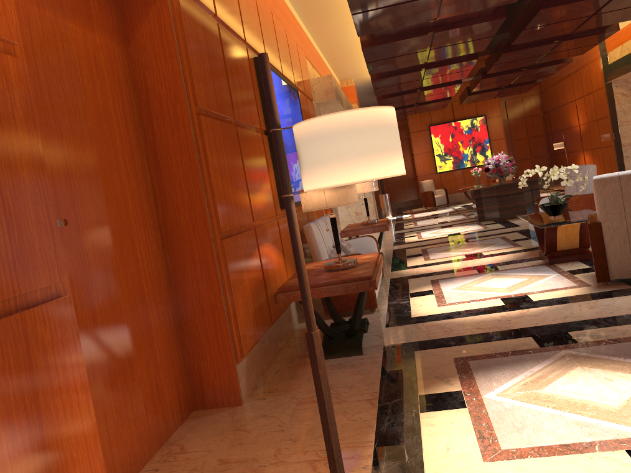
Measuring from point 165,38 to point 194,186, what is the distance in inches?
36.3

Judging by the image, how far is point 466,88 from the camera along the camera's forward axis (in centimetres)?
1649

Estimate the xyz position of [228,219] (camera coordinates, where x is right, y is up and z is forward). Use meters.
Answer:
(-0.58, 0.12, 3.64)

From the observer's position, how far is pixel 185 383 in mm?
3494

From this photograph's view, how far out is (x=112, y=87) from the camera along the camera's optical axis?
3.14 meters

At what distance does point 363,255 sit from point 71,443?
340cm

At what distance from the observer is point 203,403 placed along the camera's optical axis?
3.54 meters

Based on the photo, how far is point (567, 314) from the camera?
13.7 feet

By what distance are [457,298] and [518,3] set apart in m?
7.78

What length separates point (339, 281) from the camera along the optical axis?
12.6 ft

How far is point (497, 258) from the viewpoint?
7.07m

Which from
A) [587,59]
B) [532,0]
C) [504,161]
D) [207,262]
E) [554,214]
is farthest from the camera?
[587,59]

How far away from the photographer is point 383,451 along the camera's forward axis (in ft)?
8.51

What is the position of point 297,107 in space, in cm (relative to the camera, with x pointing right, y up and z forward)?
(-23, 161, 680)

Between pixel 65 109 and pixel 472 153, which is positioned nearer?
pixel 65 109

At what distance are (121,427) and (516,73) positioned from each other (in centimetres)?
1328

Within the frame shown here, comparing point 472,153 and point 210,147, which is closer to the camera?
point 210,147

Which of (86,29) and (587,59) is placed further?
(587,59)

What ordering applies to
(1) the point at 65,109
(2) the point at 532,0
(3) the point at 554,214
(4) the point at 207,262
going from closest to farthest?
(1) the point at 65,109 < (4) the point at 207,262 < (3) the point at 554,214 < (2) the point at 532,0

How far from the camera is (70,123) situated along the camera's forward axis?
8.77 feet

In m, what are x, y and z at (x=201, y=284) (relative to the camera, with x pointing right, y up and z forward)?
(-0.71, -0.30, 3.46)

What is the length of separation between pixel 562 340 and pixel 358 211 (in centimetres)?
1204

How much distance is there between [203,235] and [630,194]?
3468 millimetres
